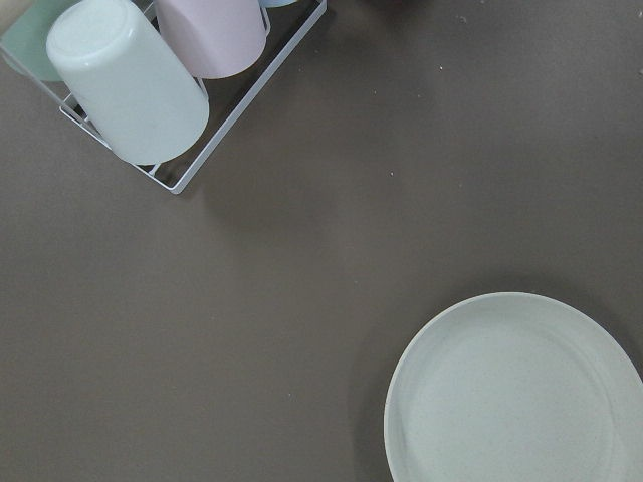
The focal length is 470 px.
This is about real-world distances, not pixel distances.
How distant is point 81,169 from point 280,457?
0.295 m

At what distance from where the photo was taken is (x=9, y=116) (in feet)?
1.372

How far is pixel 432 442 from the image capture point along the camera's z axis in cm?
35.9

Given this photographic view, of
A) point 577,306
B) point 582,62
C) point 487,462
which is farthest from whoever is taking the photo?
point 582,62

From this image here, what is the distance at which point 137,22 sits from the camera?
25.5 cm

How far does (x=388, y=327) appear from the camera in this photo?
1.248 feet

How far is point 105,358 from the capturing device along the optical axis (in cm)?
37.8

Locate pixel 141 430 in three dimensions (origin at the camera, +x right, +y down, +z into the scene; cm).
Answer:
(-14.2, 14.7, 36.8)

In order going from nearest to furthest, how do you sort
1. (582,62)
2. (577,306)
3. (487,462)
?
(487,462)
(577,306)
(582,62)

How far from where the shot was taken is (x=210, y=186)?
15.90 inches

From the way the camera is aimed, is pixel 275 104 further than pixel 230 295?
Yes

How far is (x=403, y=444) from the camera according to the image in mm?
355

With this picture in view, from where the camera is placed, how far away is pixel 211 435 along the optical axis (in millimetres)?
366

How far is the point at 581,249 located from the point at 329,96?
0.826 ft

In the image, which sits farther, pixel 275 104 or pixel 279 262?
pixel 275 104

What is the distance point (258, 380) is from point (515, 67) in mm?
353

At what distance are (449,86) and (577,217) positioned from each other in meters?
0.157

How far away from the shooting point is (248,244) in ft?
1.293

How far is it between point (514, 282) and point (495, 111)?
151mm

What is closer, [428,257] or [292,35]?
[428,257]

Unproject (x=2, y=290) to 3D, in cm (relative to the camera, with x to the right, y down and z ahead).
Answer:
(-26.7, 3.9, 39.0)

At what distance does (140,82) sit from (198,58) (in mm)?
57

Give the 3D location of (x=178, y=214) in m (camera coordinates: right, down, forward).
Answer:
(-0.123, -0.025, 0.400)
